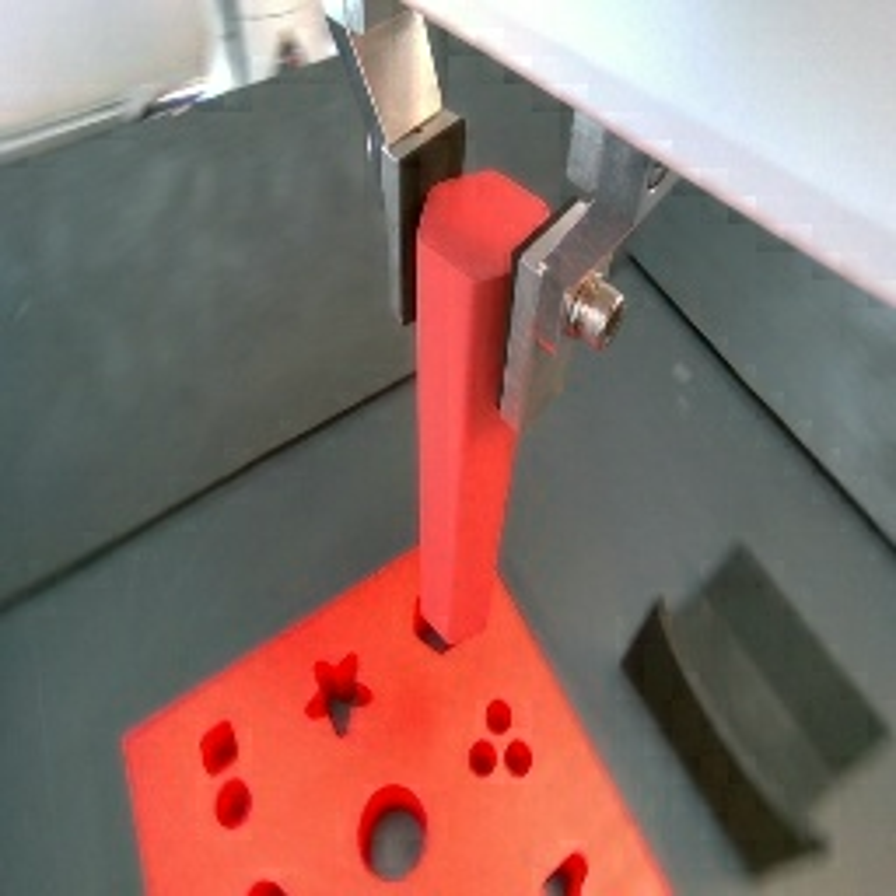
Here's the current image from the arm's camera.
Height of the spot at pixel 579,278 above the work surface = 29.7 cm.
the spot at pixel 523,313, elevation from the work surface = 28.8 cm.
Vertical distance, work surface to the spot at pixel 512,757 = 3.8 cm.
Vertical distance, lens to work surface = 37.1 cm.
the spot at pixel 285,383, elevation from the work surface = 3.4 cm.
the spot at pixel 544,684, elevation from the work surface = 5.0 cm.
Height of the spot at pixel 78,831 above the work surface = 0.0 cm.
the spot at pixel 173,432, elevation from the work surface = 3.8 cm.
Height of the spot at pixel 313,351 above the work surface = 4.1 cm.
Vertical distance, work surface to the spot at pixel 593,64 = 33.5 cm.
